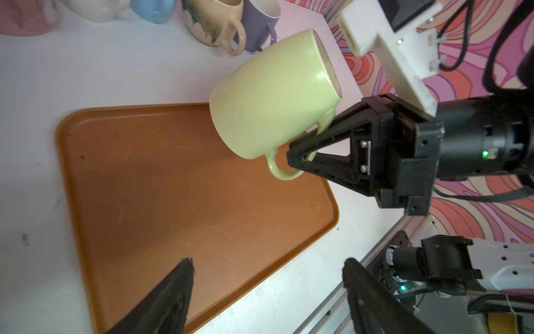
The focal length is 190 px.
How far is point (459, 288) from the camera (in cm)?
32.5
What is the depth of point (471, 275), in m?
0.300
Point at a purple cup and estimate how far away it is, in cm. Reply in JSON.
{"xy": [260, 27], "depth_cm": 36.8}
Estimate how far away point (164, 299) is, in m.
0.070
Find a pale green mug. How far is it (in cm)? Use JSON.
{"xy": [280, 94], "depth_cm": 15.1}
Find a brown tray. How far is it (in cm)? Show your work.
Location: (167, 198)
Edge pixels: (182, 105), (223, 309)
Apparent size = √((223 − 182)² + (309 − 105)²) = 208 px
Actual size ≈ 27.2 cm
Distance = focal length × actual size ÷ apparent size = 190 × 27.2 ÷ 208 = 24.8 cm
